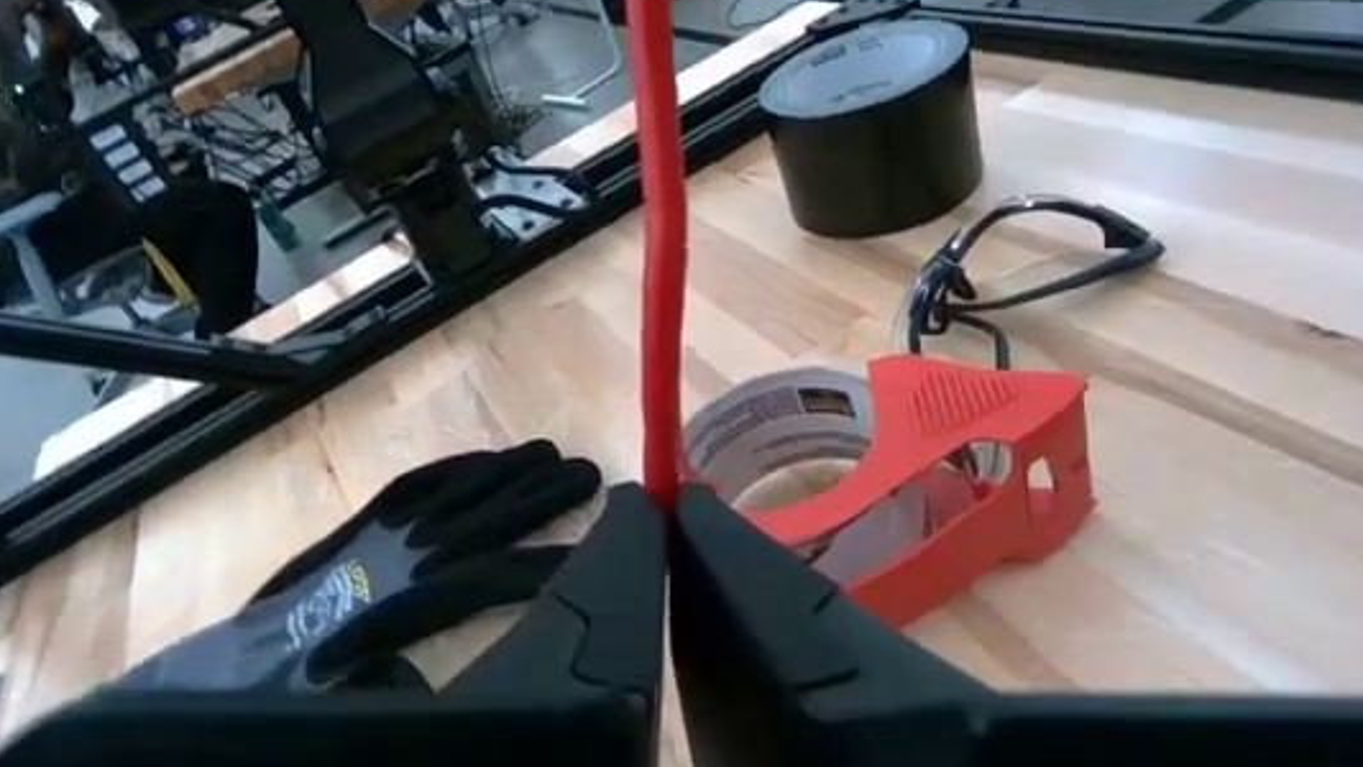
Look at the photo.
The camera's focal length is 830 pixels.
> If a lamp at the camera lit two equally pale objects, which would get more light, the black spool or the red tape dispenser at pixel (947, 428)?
The red tape dispenser.
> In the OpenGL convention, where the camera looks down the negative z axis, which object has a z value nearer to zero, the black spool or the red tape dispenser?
The red tape dispenser.
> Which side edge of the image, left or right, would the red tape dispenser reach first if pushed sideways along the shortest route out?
Right.
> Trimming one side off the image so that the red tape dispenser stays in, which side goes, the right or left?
Left.
